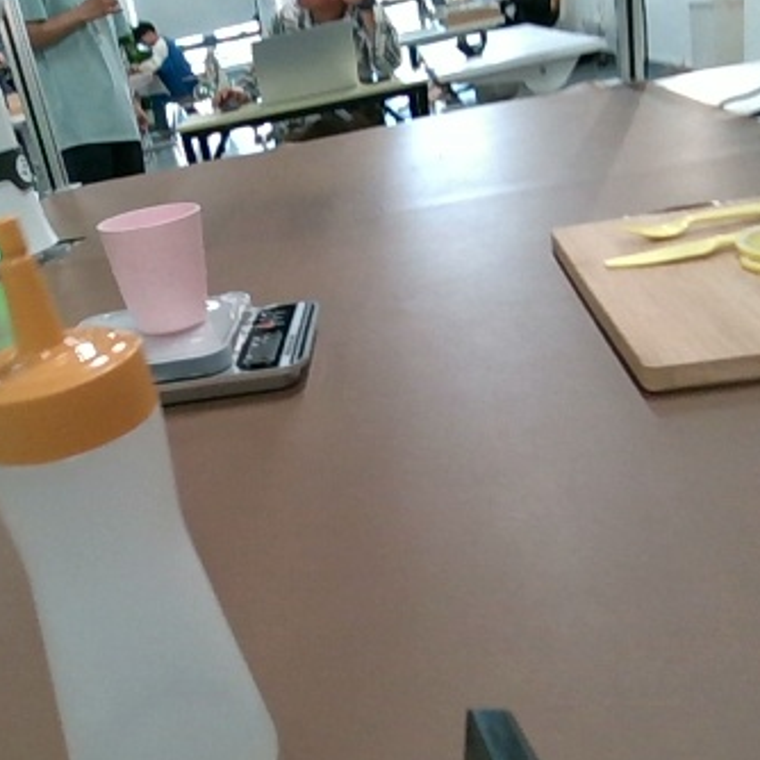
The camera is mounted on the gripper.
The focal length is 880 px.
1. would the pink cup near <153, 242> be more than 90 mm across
No
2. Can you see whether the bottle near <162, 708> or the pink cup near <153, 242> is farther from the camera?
pink cup
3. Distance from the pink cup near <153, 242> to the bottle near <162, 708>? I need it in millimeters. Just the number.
411
